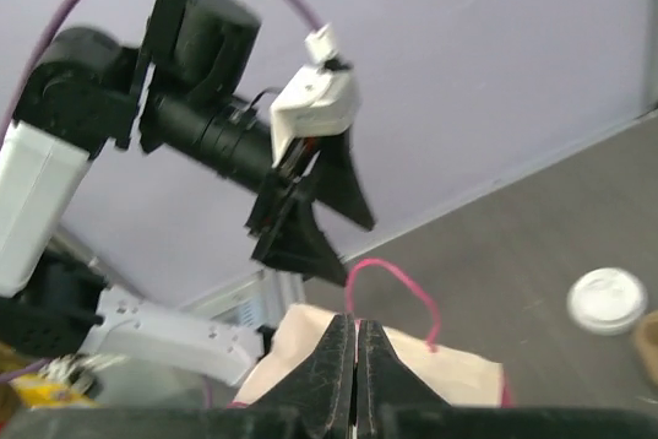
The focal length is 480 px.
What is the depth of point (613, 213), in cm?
72.5
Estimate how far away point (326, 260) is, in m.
0.400
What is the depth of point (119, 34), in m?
0.608
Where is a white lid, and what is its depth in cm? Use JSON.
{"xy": [607, 301], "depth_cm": 61.4}
